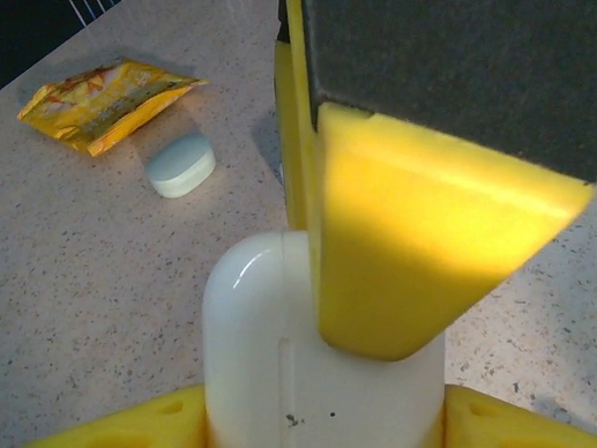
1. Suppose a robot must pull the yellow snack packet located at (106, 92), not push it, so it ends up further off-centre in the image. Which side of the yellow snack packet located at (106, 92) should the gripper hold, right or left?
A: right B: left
B
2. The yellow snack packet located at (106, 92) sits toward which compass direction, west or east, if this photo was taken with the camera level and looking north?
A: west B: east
A
